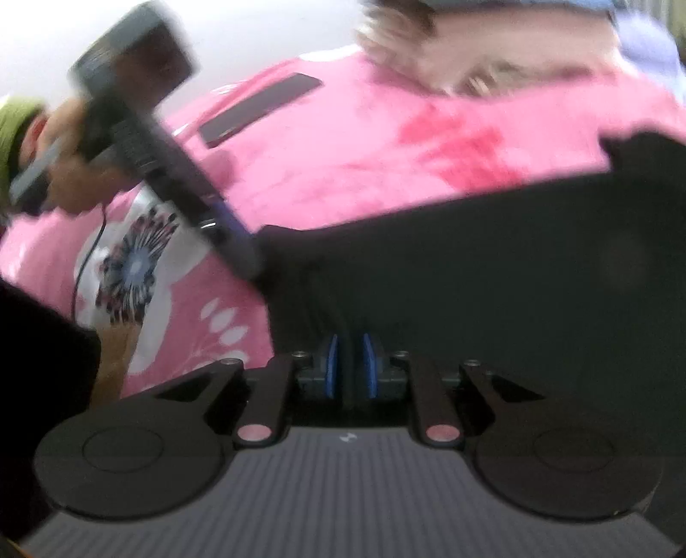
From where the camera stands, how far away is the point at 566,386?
0.140 meters

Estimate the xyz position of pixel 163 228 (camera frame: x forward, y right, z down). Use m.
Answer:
(0.267, -0.177, -0.039)

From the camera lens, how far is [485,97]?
308 millimetres

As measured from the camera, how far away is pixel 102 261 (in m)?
0.273

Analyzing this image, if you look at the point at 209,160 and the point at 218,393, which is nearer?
the point at 218,393

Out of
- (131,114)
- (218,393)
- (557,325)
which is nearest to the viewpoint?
(218,393)

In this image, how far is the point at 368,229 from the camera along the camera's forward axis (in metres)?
0.228

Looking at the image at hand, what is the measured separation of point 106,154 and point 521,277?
276 mm

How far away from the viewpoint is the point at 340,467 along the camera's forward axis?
0.049m

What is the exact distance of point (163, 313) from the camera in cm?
21.9

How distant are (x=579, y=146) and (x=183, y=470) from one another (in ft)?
1.203

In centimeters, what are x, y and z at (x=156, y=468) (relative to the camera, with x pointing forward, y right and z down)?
(4.1, -3.4, 3.6)

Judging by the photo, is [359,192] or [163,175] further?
[359,192]

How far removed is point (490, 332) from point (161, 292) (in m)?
0.243

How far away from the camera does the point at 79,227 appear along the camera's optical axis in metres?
0.327

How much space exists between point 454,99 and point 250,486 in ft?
1.239

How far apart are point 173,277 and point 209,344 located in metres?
0.076

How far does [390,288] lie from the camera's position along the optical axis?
0.198 metres

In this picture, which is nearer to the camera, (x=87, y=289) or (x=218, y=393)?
(x=218, y=393)

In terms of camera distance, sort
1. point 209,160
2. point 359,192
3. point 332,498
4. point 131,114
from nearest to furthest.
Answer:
point 332,498 → point 131,114 → point 359,192 → point 209,160

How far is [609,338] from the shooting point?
144mm

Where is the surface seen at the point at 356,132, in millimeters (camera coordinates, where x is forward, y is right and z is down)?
(303, 8, -138)

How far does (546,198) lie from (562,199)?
0.014 m
